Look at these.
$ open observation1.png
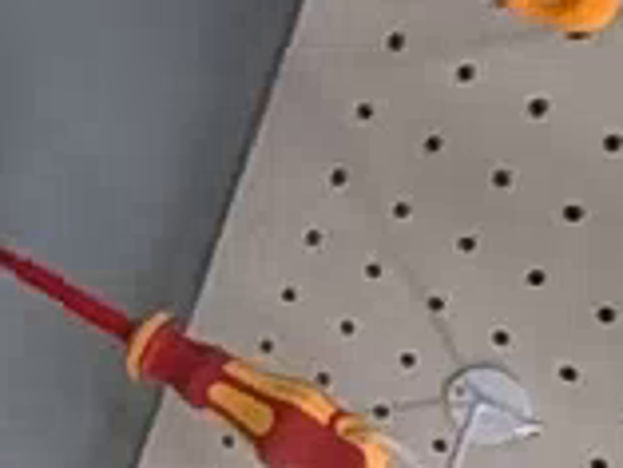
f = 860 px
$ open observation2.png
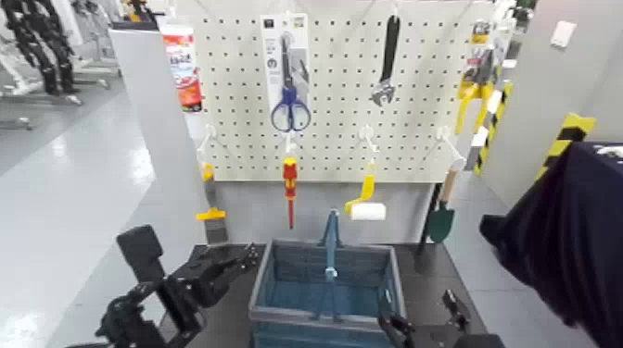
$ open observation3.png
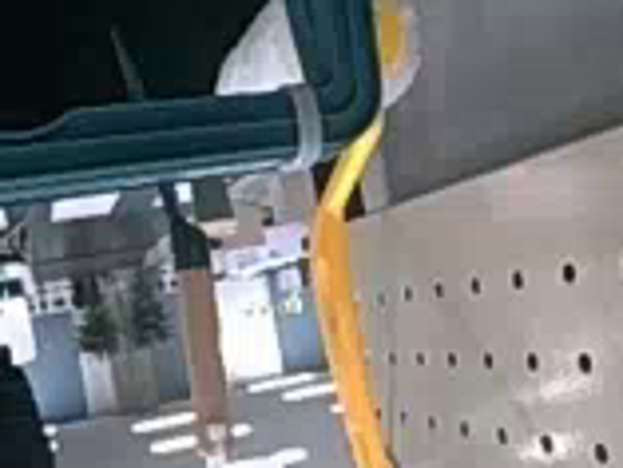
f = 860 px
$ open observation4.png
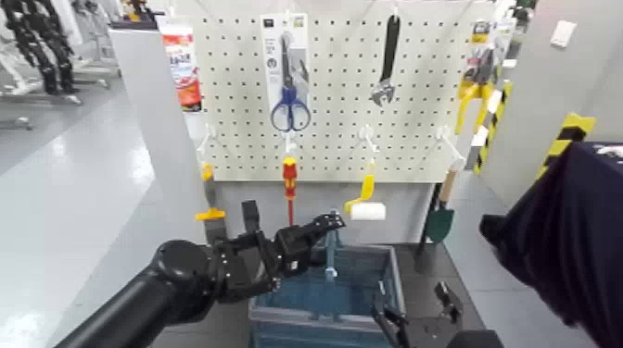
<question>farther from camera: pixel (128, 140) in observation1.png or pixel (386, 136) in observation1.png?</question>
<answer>pixel (128, 140) in observation1.png</answer>
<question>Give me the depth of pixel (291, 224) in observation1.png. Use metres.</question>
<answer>approximately 0.363 m</answer>
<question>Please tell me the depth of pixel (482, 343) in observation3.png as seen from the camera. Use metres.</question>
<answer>approximately 0.329 m</answer>
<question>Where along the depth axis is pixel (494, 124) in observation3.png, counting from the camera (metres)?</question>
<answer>approximately 0.369 m</answer>
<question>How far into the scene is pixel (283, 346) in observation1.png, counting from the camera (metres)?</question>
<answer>approximately 0.382 m</answer>
